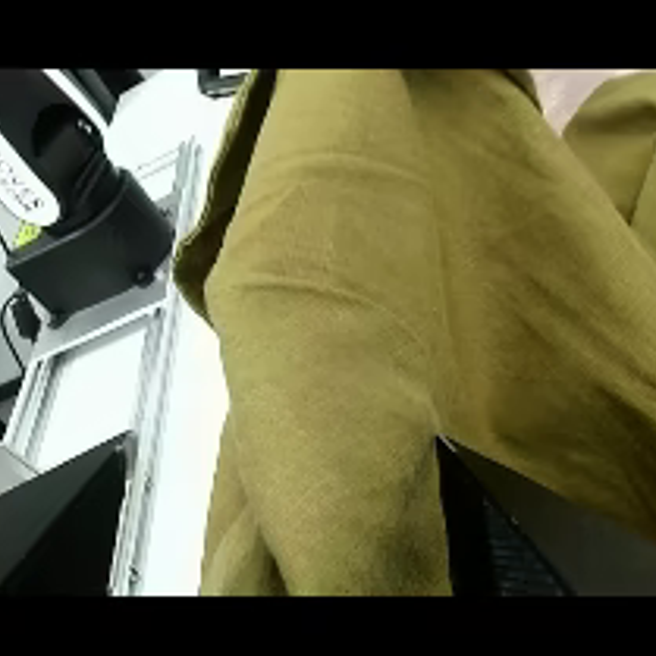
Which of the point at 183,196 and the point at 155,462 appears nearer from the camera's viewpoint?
the point at 155,462

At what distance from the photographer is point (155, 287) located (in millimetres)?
654

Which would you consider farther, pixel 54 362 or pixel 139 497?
pixel 54 362

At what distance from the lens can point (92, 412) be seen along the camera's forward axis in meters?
0.590

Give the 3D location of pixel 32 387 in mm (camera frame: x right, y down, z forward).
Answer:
(-279, 56, 661)

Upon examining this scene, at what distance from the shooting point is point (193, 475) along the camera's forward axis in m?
0.484

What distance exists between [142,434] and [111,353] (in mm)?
134

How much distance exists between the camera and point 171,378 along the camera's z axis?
0.575 m

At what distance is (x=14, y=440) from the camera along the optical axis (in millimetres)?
613

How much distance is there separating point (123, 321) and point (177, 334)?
63mm

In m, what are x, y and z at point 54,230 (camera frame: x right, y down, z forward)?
(-0.234, -0.084, 0.608)

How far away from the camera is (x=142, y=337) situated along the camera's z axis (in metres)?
0.633

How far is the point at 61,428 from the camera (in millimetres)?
597

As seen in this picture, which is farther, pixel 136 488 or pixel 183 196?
pixel 183 196

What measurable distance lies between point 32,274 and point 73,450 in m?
0.172

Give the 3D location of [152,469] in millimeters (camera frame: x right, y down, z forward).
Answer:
(-127, 102, 508)

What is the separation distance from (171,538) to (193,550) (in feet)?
0.081

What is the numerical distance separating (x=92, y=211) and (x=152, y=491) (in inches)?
9.96

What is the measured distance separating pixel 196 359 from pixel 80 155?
19.2cm

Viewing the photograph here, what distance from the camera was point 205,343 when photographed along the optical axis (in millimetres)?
585

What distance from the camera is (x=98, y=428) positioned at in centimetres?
56.9
